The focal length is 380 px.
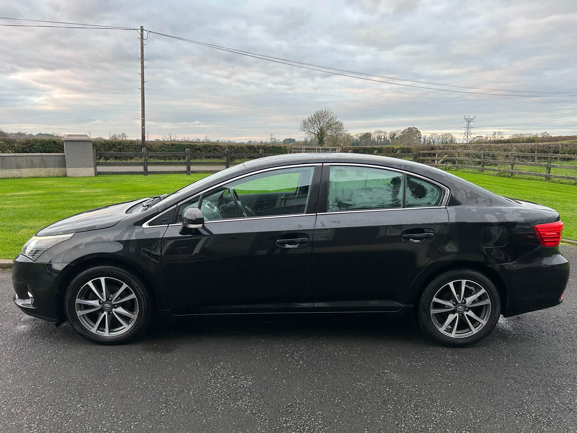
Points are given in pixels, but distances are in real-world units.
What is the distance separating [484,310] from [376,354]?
3.22 ft

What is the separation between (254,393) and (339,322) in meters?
1.35

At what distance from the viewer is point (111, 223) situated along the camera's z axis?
3.20 m

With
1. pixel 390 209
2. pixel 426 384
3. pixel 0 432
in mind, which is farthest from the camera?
pixel 390 209

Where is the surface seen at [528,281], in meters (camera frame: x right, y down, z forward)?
(1.96, 0.53, 3.13)

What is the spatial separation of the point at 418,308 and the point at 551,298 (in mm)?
1099

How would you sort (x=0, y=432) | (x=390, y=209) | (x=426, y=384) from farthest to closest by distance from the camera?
(x=390, y=209), (x=426, y=384), (x=0, y=432)

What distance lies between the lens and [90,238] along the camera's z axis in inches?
122

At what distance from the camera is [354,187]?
3238 millimetres

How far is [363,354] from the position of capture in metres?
3.08

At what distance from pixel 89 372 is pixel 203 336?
0.91m

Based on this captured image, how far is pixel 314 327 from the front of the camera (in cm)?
356

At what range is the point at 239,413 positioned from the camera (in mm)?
2354

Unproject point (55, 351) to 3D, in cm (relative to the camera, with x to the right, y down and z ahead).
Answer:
(-189, 109, 309)

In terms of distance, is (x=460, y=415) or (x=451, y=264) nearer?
(x=460, y=415)

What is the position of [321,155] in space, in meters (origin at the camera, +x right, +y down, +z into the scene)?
(0.29, -0.54, 3.40)

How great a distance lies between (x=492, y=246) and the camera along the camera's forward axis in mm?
3105

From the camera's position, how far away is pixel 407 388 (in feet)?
8.64

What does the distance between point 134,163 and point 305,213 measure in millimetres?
17644

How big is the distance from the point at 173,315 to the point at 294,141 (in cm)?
4524

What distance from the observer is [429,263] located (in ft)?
10.2

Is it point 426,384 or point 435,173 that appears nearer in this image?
point 426,384
